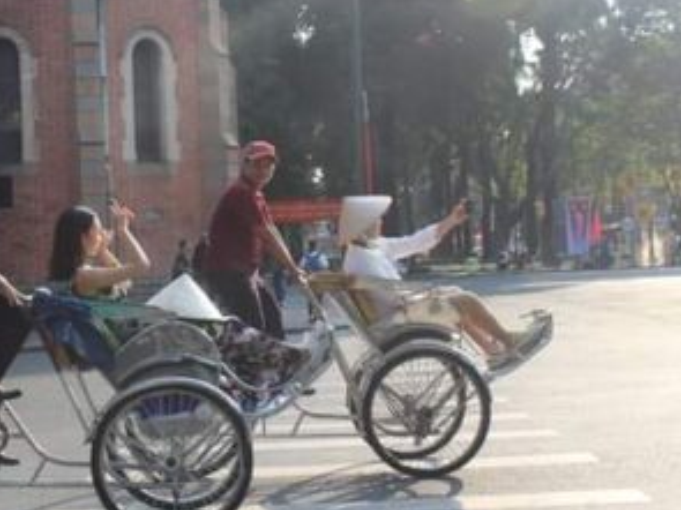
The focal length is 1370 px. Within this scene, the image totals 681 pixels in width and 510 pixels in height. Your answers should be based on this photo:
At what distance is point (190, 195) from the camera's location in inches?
1093

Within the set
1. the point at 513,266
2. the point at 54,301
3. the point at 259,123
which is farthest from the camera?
the point at 513,266

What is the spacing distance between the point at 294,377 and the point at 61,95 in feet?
63.2

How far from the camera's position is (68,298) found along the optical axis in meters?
6.99

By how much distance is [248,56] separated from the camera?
42524 mm

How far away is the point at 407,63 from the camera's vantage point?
45.1 meters

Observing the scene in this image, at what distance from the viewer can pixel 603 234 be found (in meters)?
63.6

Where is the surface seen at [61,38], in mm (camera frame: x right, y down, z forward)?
(-5329, -4141, 25855)

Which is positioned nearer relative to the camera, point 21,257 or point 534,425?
point 534,425

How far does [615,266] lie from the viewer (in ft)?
189

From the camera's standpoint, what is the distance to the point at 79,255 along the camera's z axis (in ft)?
24.3

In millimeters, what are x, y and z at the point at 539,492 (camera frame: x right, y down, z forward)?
(1091, 1309, 7683)

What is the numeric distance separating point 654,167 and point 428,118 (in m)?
29.1

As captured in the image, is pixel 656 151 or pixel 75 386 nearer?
pixel 75 386

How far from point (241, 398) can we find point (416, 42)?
38.0 m

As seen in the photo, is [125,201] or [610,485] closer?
[610,485]

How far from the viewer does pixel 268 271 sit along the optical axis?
31.8 metres

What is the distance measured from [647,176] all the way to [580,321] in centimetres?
5902

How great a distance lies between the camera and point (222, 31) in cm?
2870

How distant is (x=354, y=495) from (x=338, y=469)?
0.92 metres

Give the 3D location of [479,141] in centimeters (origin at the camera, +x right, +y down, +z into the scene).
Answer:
(555, -455, 5543)

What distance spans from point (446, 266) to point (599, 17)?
14134 millimetres

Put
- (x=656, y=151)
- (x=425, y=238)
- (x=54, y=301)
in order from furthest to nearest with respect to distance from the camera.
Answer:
(x=656, y=151), (x=425, y=238), (x=54, y=301)
